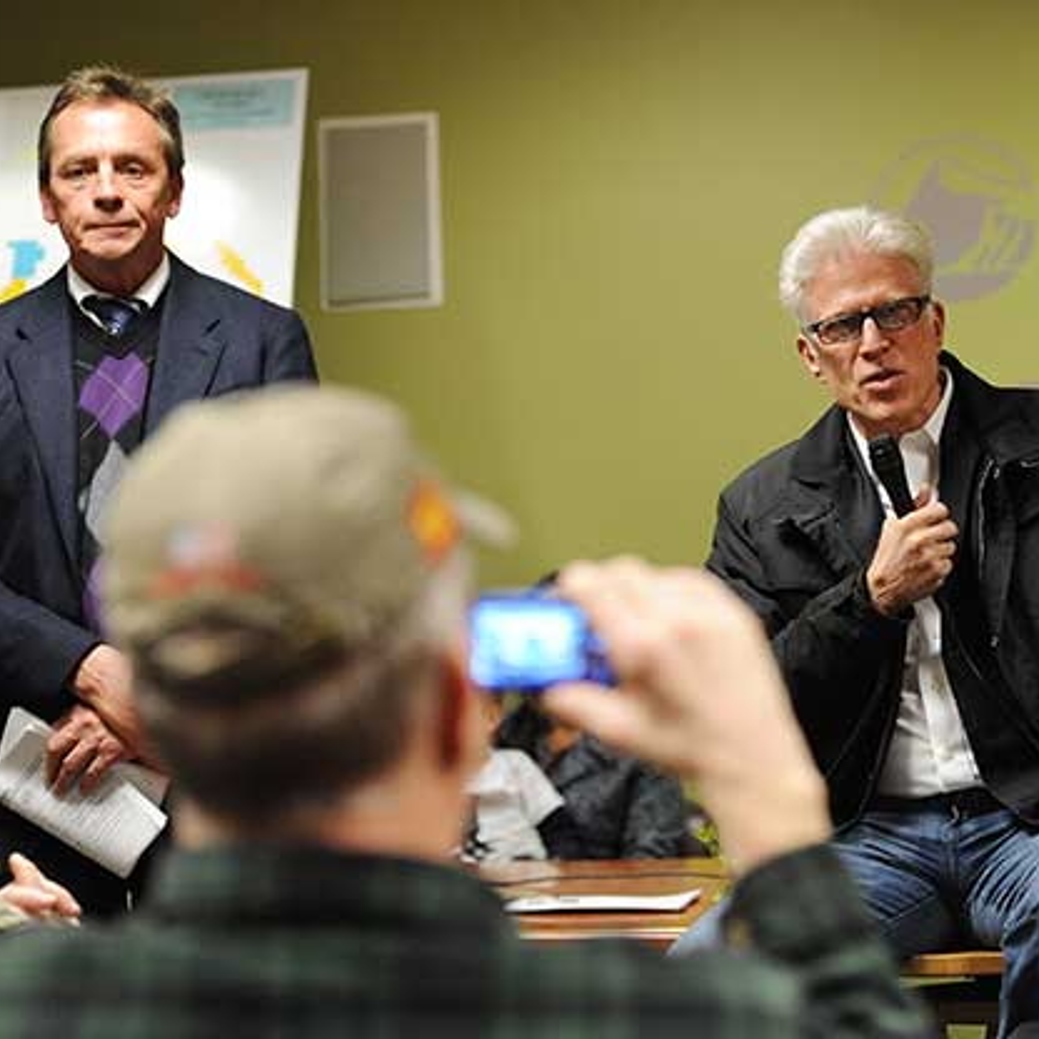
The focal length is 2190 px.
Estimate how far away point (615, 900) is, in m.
3.666
